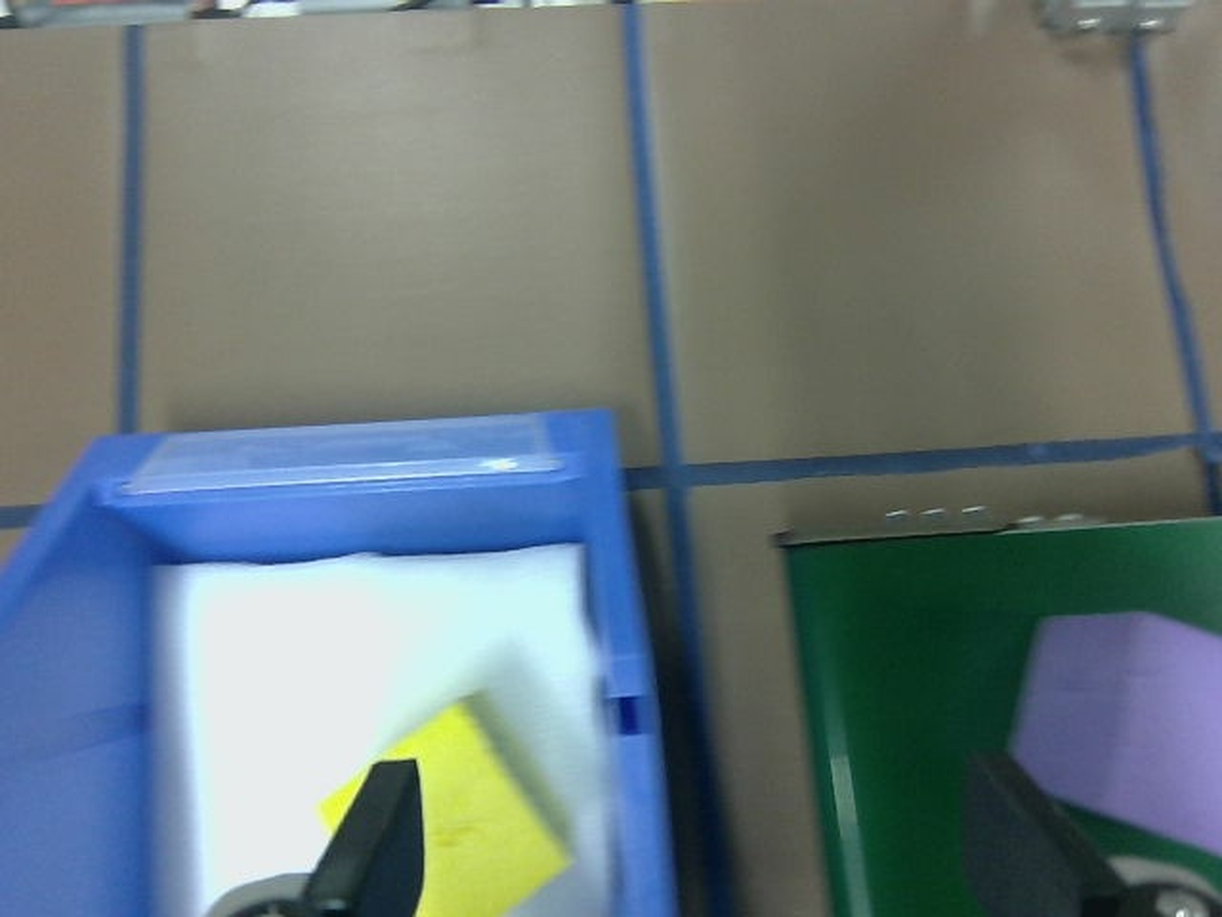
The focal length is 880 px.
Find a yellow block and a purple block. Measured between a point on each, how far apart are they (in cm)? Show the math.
Yellow block: at (489, 849), depth ≈ 30.7 cm
Purple block: at (1117, 725), depth ≈ 29.5 cm
Gap in the image plane ≈ 21.7 cm
Depth gap = 30.7 − 29.5 = 1.2 cm
Distance = √(gap in the image plane² + depth gap²) = √(21.7² + 1.2²) = 21.7 cm
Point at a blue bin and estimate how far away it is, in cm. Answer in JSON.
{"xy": [524, 478], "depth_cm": 32.1}
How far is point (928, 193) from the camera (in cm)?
41.3
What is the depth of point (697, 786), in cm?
36.4
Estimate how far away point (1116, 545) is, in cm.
32.6
